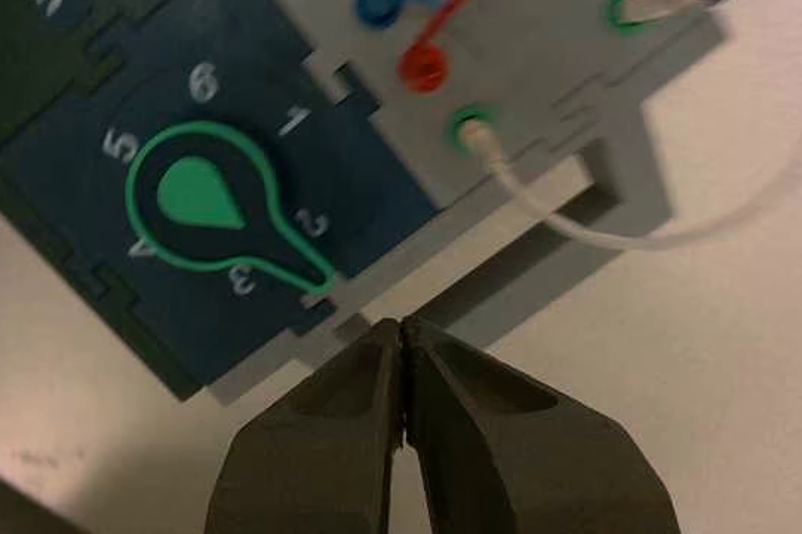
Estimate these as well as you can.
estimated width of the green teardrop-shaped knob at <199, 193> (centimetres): 2
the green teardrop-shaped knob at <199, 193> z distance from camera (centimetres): 17
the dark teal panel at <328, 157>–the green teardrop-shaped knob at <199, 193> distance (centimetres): 4
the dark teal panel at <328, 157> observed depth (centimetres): 19
